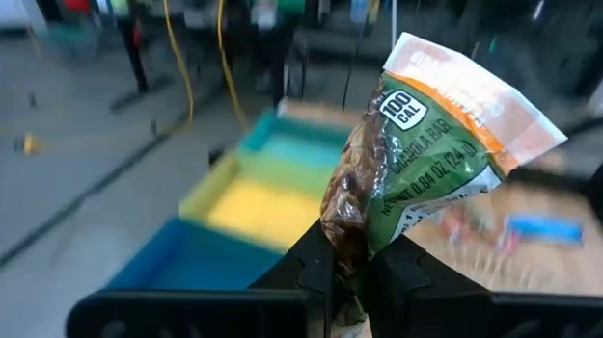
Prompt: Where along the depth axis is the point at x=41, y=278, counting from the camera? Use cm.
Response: Roughly 140.1 cm

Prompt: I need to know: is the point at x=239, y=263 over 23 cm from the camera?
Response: Yes

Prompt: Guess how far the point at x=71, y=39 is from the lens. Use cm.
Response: Roughly 378.2 cm

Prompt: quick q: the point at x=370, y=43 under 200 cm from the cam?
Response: Yes

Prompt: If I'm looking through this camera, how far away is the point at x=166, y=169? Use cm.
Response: Roughly 204.5 cm

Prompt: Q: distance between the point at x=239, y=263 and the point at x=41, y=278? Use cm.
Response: Roughly 144.7 cm

